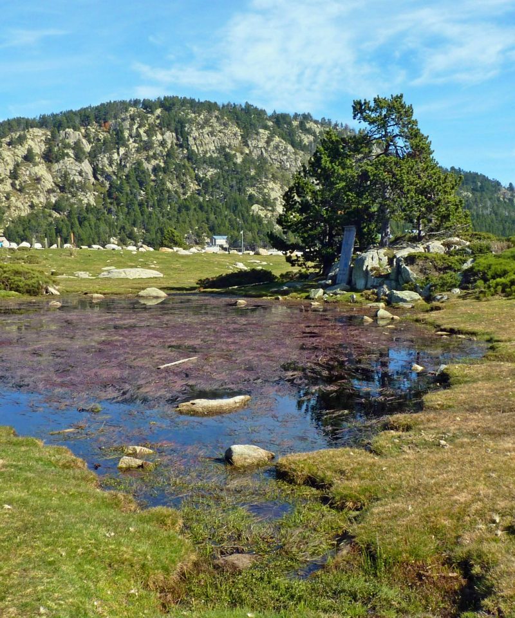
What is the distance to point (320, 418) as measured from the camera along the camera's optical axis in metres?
23.6

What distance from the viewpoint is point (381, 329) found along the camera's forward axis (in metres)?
46.8

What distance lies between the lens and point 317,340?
140 ft

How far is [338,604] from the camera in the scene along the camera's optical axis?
10305 millimetres

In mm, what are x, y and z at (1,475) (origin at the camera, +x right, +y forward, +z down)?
(-7613, 14938, 4951)

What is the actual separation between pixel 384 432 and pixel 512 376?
32.1 ft

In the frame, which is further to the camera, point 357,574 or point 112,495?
point 112,495

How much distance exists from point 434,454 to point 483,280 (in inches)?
1910

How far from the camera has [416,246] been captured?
75.4 m

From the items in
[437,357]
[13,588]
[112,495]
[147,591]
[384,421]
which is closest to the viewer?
[13,588]

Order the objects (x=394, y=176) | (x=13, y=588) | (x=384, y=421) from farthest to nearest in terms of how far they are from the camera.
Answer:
(x=394, y=176), (x=384, y=421), (x=13, y=588)

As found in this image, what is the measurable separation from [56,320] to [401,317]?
3725cm

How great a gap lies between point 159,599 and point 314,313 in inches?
1946

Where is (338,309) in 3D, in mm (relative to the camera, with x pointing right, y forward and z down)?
(10091, 62219, 40)

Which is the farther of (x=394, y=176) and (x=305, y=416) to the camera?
(x=394, y=176)

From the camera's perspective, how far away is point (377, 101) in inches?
3105

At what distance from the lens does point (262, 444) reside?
20.2 metres

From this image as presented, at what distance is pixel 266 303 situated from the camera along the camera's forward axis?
71.6 m

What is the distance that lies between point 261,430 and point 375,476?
701 centimetres

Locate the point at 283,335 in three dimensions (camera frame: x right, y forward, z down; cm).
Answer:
(233, 4488, 233)

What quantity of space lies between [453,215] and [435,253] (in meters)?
14.2

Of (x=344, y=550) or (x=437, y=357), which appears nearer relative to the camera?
(x=344, y=550)

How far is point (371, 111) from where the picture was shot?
79.9m
